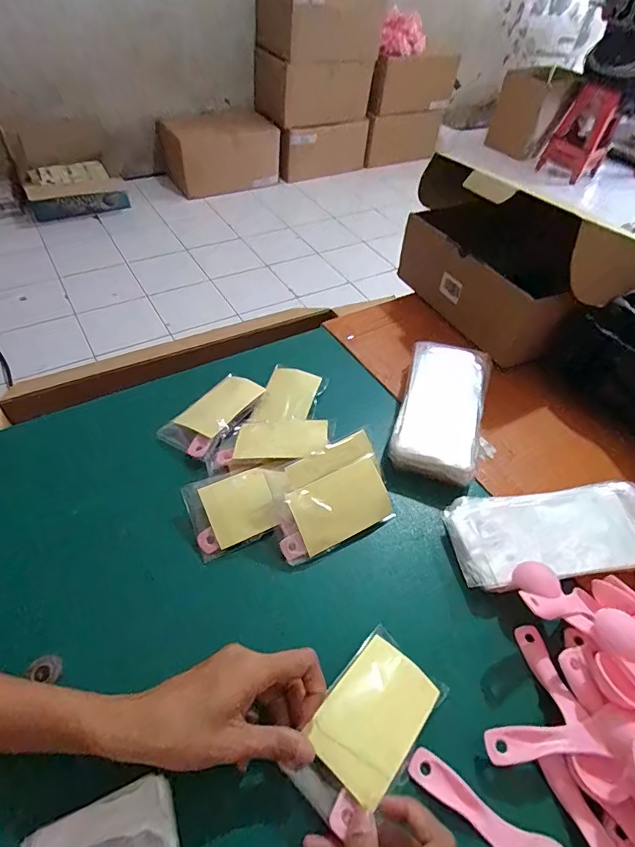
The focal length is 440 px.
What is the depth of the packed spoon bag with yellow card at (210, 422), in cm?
48.0
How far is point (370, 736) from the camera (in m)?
0.290
